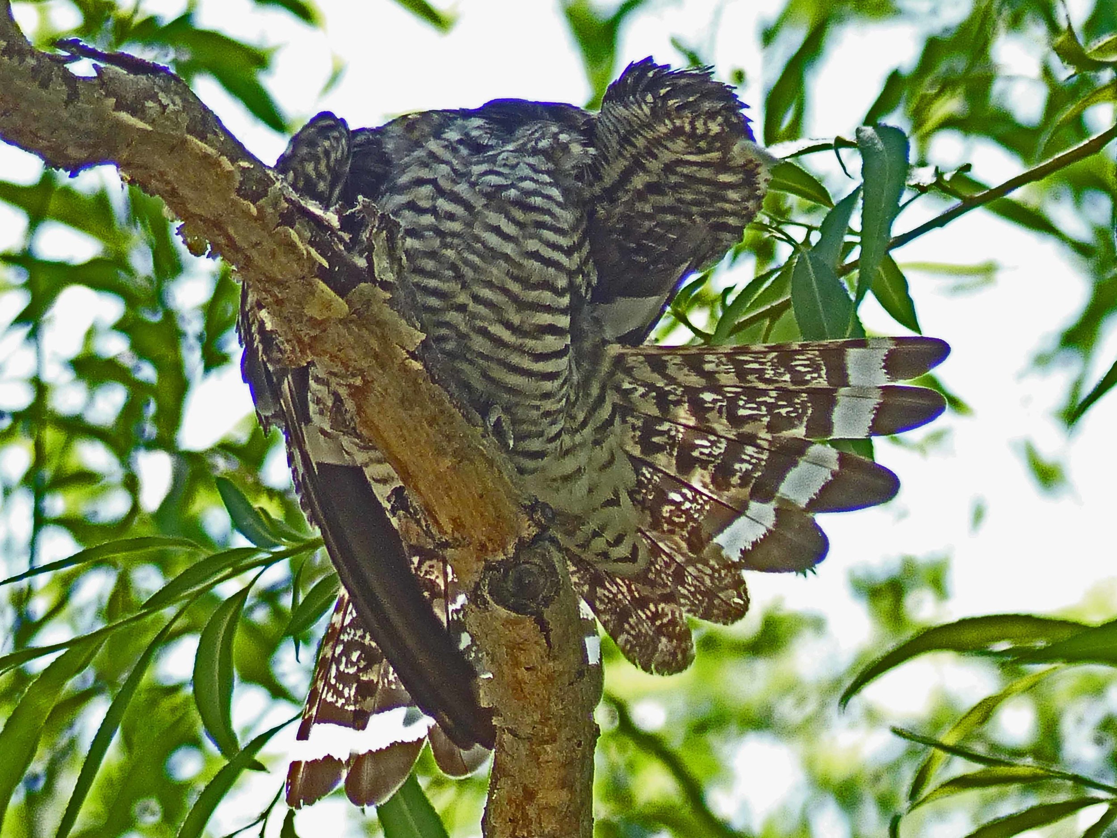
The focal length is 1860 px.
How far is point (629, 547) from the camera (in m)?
0.652
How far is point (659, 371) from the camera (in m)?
0.642
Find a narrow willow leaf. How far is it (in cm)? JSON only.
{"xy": [967, 640], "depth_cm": 55.1}
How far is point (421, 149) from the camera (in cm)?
65.6
